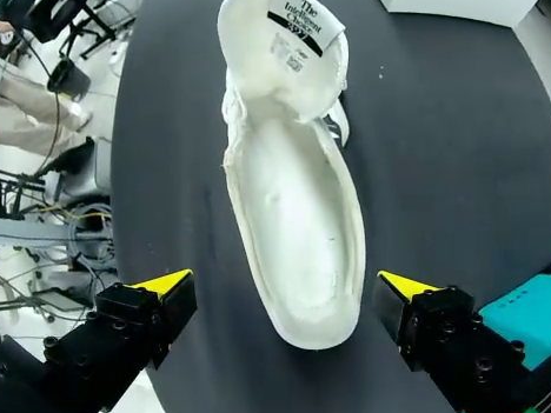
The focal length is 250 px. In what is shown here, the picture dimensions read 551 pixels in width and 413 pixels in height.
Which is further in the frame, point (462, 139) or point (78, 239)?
point (78, 239)

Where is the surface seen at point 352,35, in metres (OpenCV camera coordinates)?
(0.094, -0.210, 0.244)

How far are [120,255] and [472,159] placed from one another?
1.410ft

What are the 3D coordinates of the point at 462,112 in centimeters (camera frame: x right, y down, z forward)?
(22.1, -10.8, 21.8)

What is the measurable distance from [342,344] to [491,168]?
26.0 centimetres

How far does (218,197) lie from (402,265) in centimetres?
19.6

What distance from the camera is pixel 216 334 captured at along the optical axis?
237 mm

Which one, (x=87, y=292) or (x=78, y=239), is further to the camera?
(x=78, y=239)

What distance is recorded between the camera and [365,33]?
9.55 inches

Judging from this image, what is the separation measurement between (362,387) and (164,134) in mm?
368

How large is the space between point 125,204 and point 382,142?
11.75 inches

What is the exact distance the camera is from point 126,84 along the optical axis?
285 millimetres

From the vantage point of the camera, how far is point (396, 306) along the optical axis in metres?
0.08

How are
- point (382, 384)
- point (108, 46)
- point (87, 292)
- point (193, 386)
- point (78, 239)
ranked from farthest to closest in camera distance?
point (108, 46) → point (78, 239) → point (87, 292) → point (193, 386) → point (382, 384)

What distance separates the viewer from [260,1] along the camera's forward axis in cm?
8.6

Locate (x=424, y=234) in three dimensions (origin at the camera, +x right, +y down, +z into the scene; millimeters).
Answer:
(148, 31, 217)

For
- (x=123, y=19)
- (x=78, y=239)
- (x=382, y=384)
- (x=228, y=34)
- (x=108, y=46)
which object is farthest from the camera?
(x=108, y=46)

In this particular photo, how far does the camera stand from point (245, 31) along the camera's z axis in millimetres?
104

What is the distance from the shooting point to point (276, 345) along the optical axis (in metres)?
0.23

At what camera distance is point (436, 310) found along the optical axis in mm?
62

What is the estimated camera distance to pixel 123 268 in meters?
0.26

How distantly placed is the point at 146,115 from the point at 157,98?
0.087 feet

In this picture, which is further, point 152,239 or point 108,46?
point 108,46
